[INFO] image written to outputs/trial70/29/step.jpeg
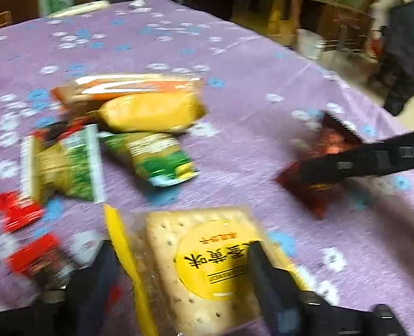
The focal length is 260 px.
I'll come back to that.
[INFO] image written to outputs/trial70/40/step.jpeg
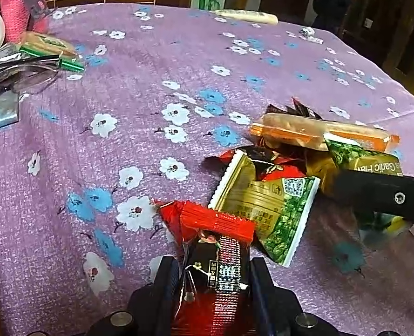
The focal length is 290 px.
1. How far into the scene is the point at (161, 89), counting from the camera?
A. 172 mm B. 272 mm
B.
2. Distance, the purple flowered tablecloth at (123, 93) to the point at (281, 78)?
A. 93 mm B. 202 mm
B.
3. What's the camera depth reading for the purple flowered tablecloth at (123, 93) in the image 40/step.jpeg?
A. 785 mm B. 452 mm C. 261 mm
C.
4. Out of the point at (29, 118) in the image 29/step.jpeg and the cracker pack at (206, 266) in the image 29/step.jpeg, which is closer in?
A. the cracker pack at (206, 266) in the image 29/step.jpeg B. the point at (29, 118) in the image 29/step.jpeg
A.
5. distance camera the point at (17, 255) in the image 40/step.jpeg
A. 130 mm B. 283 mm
A.
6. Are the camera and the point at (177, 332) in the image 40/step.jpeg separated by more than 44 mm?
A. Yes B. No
A.
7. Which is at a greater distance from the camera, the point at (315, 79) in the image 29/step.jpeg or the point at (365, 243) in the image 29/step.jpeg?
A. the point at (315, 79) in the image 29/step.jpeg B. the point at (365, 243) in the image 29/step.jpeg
A.
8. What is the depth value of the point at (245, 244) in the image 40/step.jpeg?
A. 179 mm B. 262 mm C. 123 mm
C.
